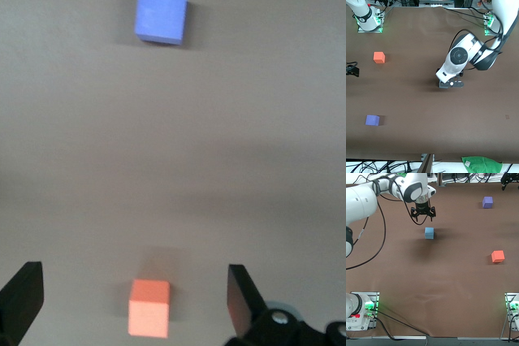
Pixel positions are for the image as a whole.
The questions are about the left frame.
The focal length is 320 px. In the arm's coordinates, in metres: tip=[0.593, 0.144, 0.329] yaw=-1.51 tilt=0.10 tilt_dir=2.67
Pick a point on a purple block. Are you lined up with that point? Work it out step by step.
Purple block: pixel (162, 13)
Going straight down, the gripper lands at: (160, 150)
Offset right in the picture ≈ 0.007 m
Offset up in the picture ≈ 0.186 m
Picture right, in the arm's axes = (cos(yaw), sin(yaw)) = (cos(-1.51), sin(-1.51)) = (0.061, -0.998)
Picture up, in the arm's axes = (-sin(yaw), cos(yaw)) = (0.998, 0.061)
Move = offset right × picture right + offset up × picture up = 0.007 × (0.061, -0.998) + 0.186 × (0.998, 0.061) = (0.186, 0.004) m
Goal = tip + move = (0.593, 0.144) + (0.186, 0.004) = (0.779, 0.148) m
Distance to move = √(0.186² + 0.004²) = 0.186 m
Lined up (within 0.02 m)? 0.186 ≥ 0.02, so no
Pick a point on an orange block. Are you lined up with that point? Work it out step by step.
Orange block: pixel (149, 319)
Going straight down, the gripper lands at: (160, 150)
Offset right in the picture ≈ -0.020 m
Offset up in the picture ≈ -0.263 m
Picture right, in the arm's axes = (cos(yaw), sin(yaw)) = (cos(-1.51), sin(-1.51)) = (0.061, -0.998)
Picture up, in the arm's axes = (-sin(yaw), cos(yaw)) = (0.998, 0.061)
Move = offset right × picture right + offset up × picture up = -0.020 × (0.061, -0.998) + (-0.263) × (0.998, 0.061) = (-0.264, 0.004) m
Goal = tip + move = (0.593, 0.144) + (-0.264, 0.004) = (0.329, 0.148) m
Distance to move = √((-0.264)² + 0.004²) = 0.264 m
Lined up (within 0.02 m)? 0.264 ≥ 0.02, so no
